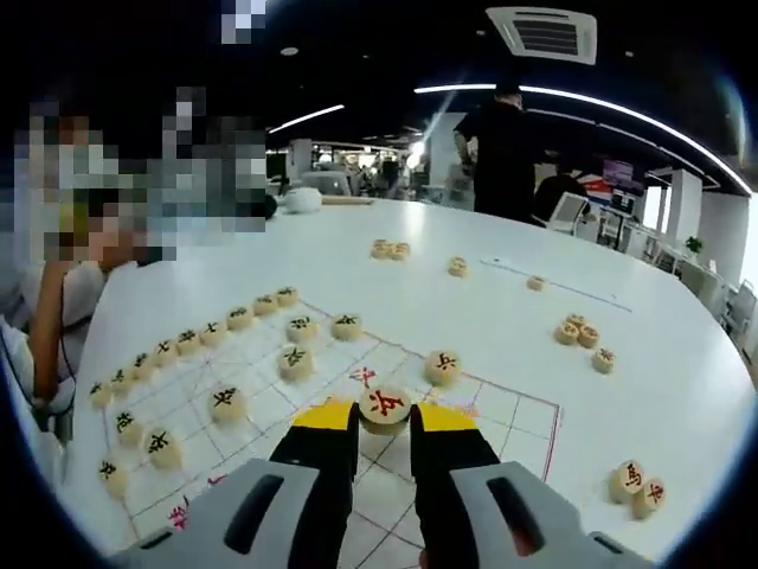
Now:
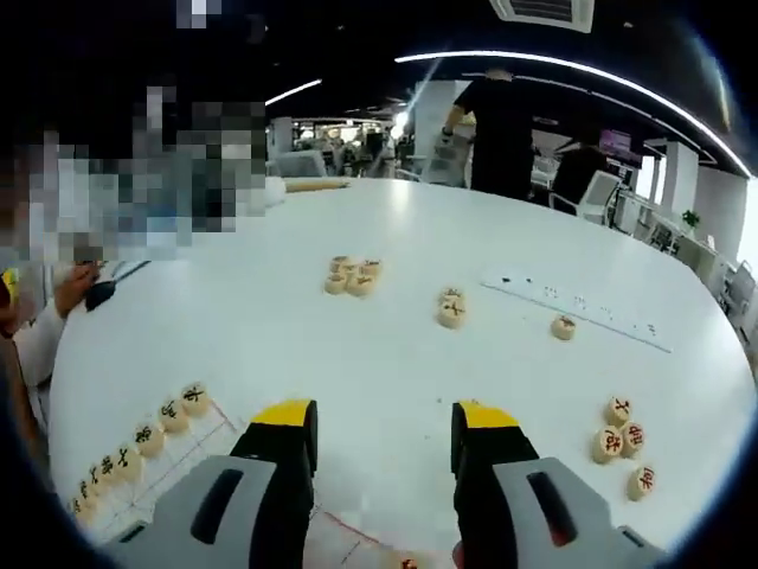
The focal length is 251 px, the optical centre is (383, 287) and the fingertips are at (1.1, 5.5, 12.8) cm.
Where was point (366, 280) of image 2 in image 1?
[401, 251]
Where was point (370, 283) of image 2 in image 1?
[403, 256]
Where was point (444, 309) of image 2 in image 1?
[453, 267]
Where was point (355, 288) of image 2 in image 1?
[395, 255]
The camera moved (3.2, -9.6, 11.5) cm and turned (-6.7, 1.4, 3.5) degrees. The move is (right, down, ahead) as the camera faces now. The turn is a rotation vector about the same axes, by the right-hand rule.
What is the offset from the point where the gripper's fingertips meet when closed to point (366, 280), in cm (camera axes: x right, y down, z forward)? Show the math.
In image 1: (401, 251)
Lens distortion: small
Without the rotation = (401, 251) rotated by (6.7, -1.4, -3.5) degrees = (392, 220)
Shift in y = 220 - 280 = -60 px
Pixels from centre = 220 - 287 = -67 px
Depth = (focal length * move down - pixels from centre * move ahead) / shift = (251 * (-9.6) - (-67) * 11.5) / (-60) = (-2409.6 - (-770.5)) / (-60) = -1639.1 / (-60) = 27.3 cm
Right of the camera = (x - centre x) * depth / focal length = (366 - 383) * 27.3 / 251 = -1.8 cm
Down from the camera = (y - centre y) * depth / focal length = (280 - 287) * 27.3 / 251 = -0.8 cm
Offset = (right, down, depth) - fingertips = (-1.8, -0.8, 27.3) - (1.1, 5.5, 12.8) = (-2.9, -6.3, 14.5) cm
Between the fingers? no
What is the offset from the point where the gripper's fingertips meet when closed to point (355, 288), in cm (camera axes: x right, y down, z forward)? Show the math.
In image 1: (395, 255)
Lens distortion: small
Without the rotation = (395, 255) rotated by (6.7, -1.4, -3.5) degrees = (386, 224)
Shift in y = 224 - 288 = -64 px
Pixels from centre = 224 - 287 = -63 px
Depth = (focal length * move down - pixels from centre * move ahead) / shift = (251 * (-9.6) - (-63) * 11.5) / (-64) = (-2409.6 - (-724.5)) / (-64) = -1685.1 / (-64) = 26.3 cm
Right of the camera = (x - centre x) * depth / focal length = (355 - 383) * 26.3 / 251 = -2.9 cm
Down from the camera = (y - centre y) * depth / focal length = (288 - 287) * 26.3 / 251 = 0.1 cm
Offset = (right, down, depth) - fingertips = (-2.9, 0.1, 26.3) - (1.1, 5.5, 12.8) = (-4.0, -5.4, 13.5) cm
Between the fingers? no
